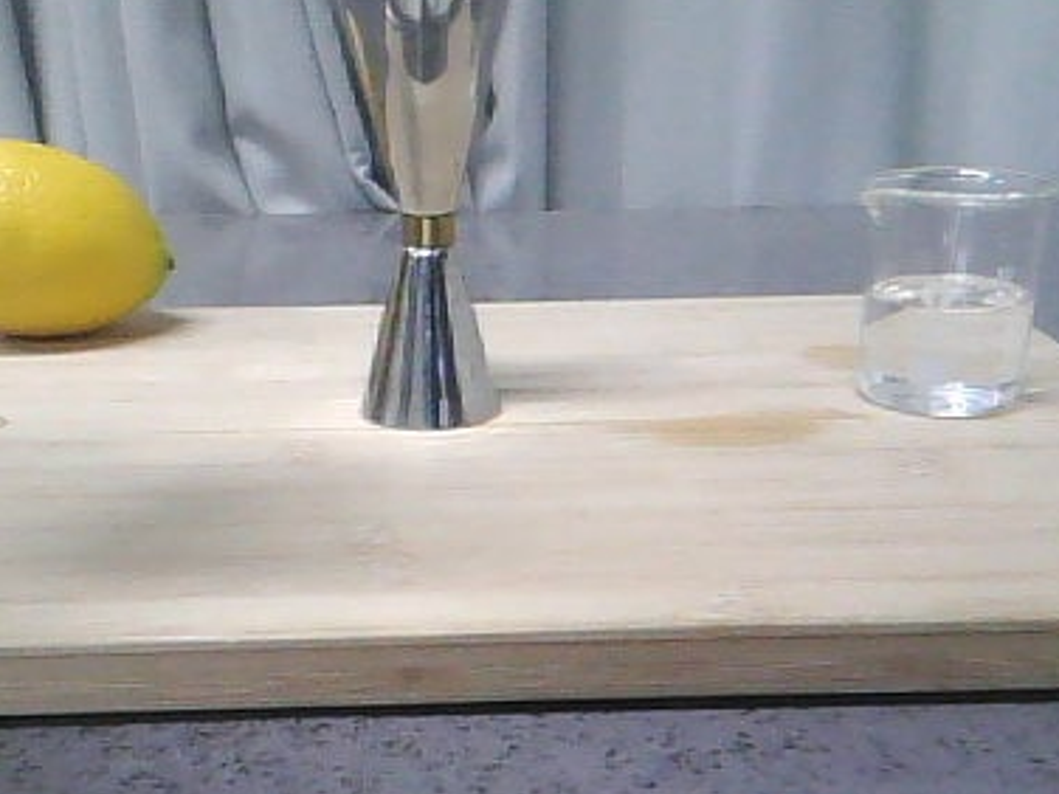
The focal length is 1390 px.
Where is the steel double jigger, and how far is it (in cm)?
(429, 40), 34.8 cm
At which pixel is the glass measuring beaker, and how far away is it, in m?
(939, 339), 0.373 m
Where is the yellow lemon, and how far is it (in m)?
(21, 237), 0.437 m
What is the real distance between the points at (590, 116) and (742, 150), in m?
0.09
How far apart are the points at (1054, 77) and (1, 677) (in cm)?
76.0
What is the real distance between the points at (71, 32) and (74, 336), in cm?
43.2
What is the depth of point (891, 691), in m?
0.27
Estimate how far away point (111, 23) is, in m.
0.77
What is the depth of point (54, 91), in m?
0.82
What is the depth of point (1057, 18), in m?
0.79
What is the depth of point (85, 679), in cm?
26.7
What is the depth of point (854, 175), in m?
0.81
